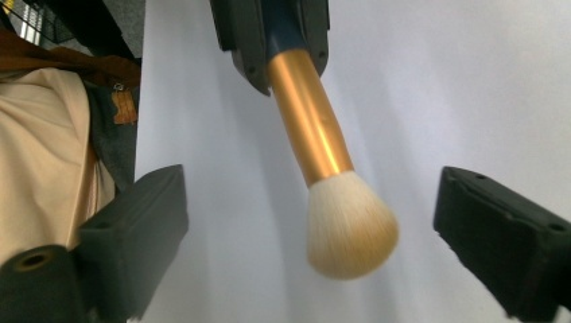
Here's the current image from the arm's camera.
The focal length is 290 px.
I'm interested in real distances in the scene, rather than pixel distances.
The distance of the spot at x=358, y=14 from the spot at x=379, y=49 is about 3 cm.
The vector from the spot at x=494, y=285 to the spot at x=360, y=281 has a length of 8 cm.
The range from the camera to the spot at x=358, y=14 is 19 cm.
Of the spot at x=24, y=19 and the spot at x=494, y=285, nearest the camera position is the spot at x=494, y=285.
